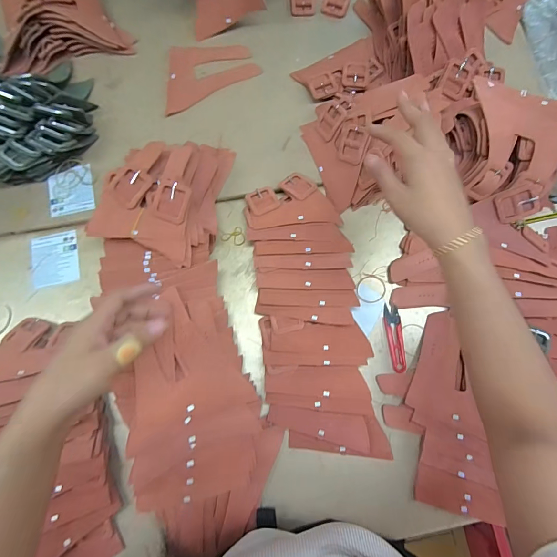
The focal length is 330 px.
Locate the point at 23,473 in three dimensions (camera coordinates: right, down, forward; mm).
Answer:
(-192, 147, 245)

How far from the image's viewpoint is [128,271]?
0.466m

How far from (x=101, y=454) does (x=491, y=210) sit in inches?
25.38

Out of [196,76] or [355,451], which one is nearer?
[355,451]

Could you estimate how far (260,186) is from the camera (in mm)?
547

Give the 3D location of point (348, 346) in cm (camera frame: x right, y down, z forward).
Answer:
(10.0, 9.7, 46.4)

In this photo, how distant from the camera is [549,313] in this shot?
18.52 inches

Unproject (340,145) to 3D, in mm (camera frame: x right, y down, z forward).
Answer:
(96, -208, 508)

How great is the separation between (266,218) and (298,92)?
0.253 metres

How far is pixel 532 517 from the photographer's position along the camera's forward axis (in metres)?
0.269

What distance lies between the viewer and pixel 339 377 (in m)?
0.454

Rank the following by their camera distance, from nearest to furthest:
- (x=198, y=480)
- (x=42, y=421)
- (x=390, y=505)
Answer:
(x=42, y=421)
(x=198, y=480)
(x=390, y=505)

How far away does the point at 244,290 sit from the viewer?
0.509 metres

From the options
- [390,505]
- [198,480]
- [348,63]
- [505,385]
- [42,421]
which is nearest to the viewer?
[42,421]

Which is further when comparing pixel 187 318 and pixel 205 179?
pixel 205 179

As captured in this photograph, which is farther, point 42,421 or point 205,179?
point 205,179

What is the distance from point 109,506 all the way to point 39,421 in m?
0.263

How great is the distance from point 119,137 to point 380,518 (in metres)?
0.717

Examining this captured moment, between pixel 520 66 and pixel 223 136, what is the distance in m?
0.559

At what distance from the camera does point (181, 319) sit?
17.11 inches

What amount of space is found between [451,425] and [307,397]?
0.659ft

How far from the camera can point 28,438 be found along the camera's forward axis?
242mm

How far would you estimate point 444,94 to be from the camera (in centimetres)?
52.9
